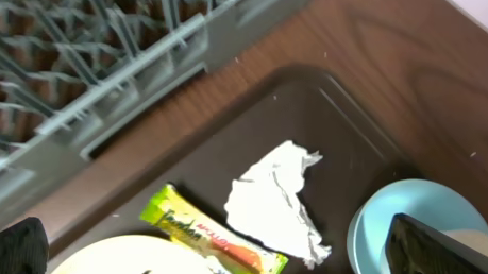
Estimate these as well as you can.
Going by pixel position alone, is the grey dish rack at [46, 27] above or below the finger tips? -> above
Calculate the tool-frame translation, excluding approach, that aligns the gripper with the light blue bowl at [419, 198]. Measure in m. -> 0.182 m right / 0.115 m down
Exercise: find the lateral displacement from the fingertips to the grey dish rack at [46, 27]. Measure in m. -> 0.180 m left
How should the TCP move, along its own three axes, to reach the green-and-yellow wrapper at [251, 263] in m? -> 0.038 m right / 0.181 m down / 0.162 m forward
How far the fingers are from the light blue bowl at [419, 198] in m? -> approximately 0.276 m
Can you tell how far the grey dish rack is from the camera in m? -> approximately 0.375 m
